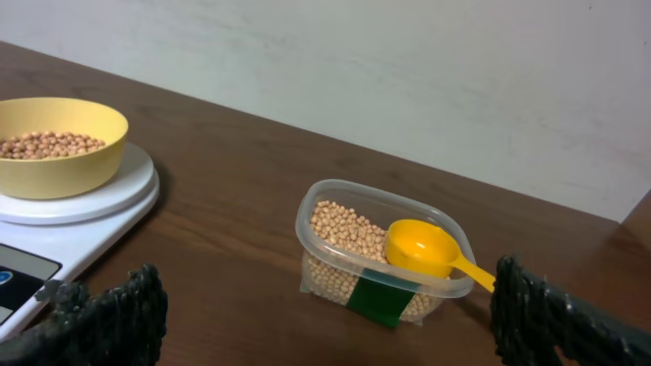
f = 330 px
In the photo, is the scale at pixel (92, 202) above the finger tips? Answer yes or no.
Yes.

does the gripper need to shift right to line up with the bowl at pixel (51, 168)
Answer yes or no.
No

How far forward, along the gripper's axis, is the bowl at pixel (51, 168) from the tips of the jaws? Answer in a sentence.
The along-axis distance from the fingertips to the bowl at pixel (51, 168) works out to 15.2 cm.

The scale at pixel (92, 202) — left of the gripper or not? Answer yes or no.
Yes

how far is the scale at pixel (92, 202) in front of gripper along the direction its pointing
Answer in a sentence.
Projected onto the approach axis, the distance from the fingertips to the scale at pixel (92, 202) comes to 17.3 cm.

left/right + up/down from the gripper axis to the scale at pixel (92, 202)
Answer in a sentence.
The in-plane displacement from the gripper axis to the scale at pixel (92, 202) amounts to 19.8 cm left and 6.2 cm down.

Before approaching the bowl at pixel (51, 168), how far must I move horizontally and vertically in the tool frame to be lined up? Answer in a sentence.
Aligning the claw with the bowl at pixel (51, 168) in the gripper's frame takes 20.3 cm left and 2.1 cm down.

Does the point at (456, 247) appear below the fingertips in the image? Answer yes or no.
No.

